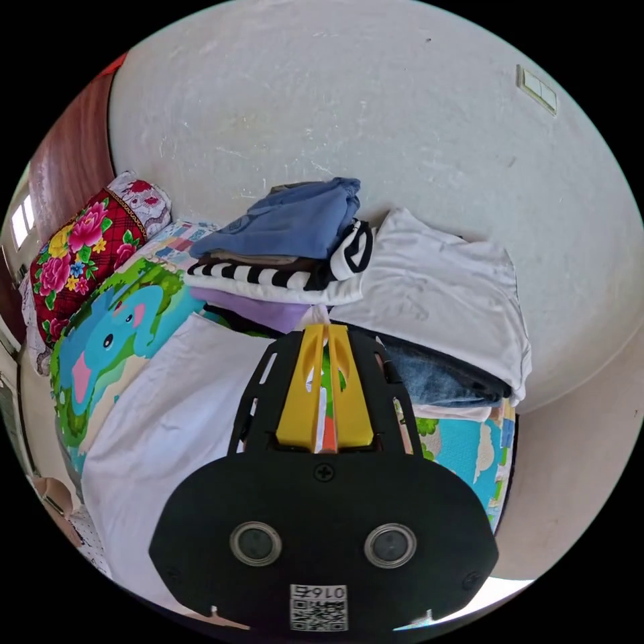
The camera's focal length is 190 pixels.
What's the distance from my viewpoint to the spot at pixel x=436, y=243, in centimeters? No need to be exact. Answer: 32cm
I want the one farther from the camera, the spot at pixel x=348, y=265 or the spot at pixel x=241, y=347. Answer: the spot at pixel x=241, y=347
Let me know the depth of the spot at pixel x=199, y=317. Answer in centimeters. No need to be exact. Answer: 39cm
how far between the spot at pixel x=492, y=298 and the spot at pixel x=474, y=282
Answer in centimeters. No need to be exact. Answer: 4cm
If you measured straight from the spot at pixel x=199, y=317 to the spot at pixel x=315, y=222 with a ruler, what would you get, in centimeters? No need to be exact. Answer: 34cm
Estimate depth: the spot at pixel x=474, y=282. Answer in centimeters. No need to be exact. Answer: 28cm
